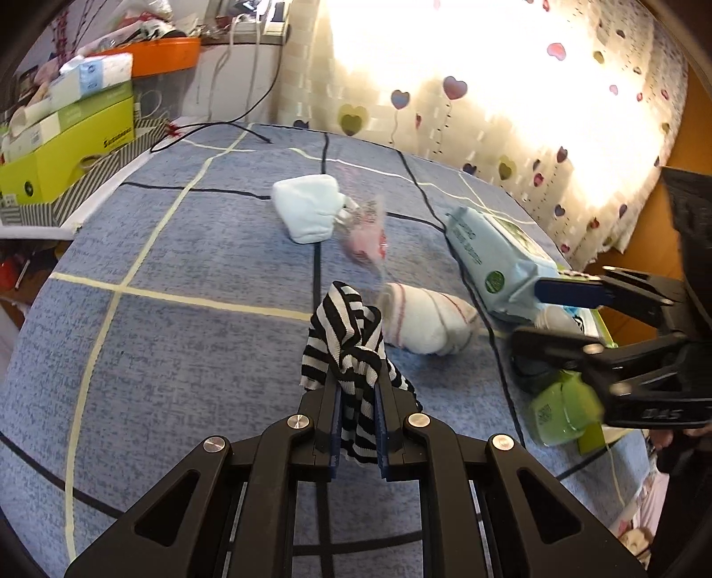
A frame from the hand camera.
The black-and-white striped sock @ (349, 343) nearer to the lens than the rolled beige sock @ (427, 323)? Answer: yep
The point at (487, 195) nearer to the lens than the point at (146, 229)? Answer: nope
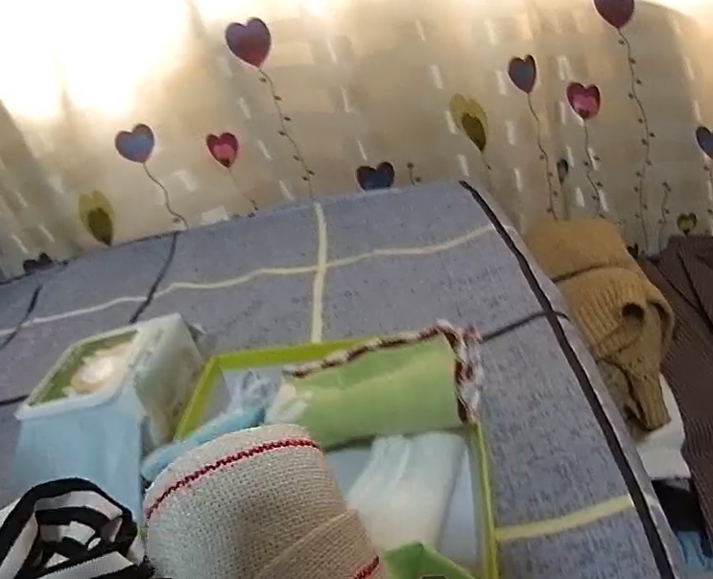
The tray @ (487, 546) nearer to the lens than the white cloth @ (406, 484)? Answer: yep
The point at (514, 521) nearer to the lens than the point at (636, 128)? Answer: yep
